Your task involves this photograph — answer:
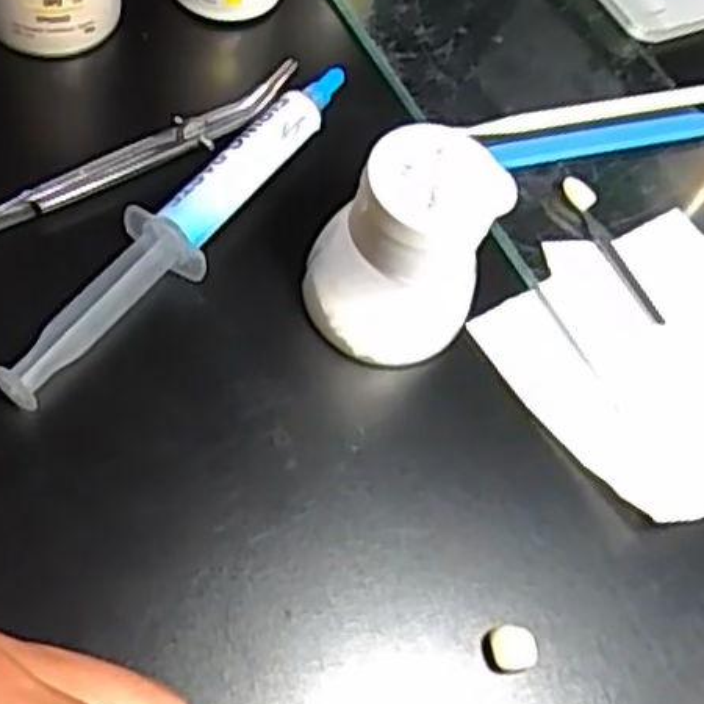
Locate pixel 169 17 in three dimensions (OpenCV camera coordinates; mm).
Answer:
(-68, -125, 378)

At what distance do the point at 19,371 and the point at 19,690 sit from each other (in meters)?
0.097

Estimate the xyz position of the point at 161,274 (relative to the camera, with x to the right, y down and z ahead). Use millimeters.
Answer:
(-59, -24, 316)

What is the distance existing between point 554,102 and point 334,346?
12.8 centimetres

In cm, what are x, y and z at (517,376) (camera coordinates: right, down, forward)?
(4.9, 0.7, 33.1)

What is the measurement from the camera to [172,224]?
313 millimetres

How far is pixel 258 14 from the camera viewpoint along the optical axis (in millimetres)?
380

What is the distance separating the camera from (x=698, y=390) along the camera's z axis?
1.114ft

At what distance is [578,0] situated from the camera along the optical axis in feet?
1.364

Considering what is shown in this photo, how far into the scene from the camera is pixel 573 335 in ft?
1.129

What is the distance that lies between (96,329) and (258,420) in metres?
0.055

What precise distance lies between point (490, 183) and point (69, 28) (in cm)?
16.2

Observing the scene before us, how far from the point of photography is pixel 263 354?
324 mm

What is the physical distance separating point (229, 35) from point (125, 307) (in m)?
0.127

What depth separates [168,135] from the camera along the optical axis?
0.339 metres

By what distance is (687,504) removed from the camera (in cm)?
30.7

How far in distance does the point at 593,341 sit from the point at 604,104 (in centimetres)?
9.2

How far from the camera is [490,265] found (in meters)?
0.341
